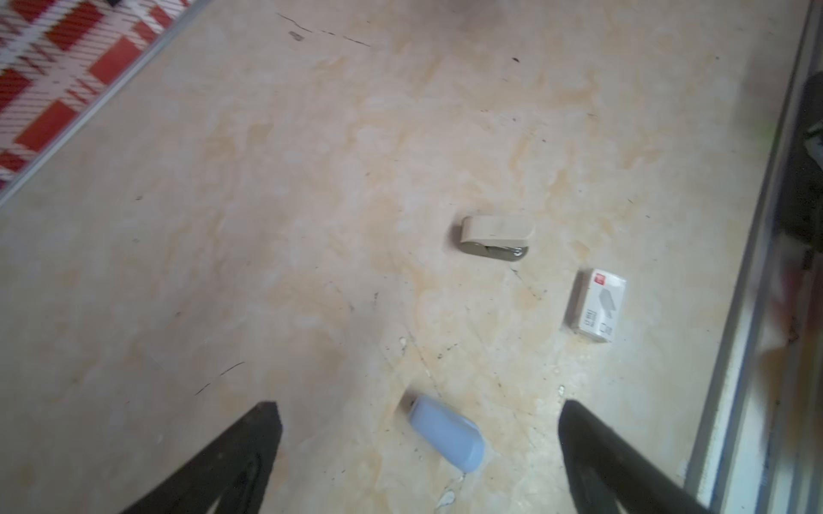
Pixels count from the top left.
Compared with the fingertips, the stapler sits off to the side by 7.4 centimeters to the right.
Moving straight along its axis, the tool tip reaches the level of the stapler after 17.6 centimeters.
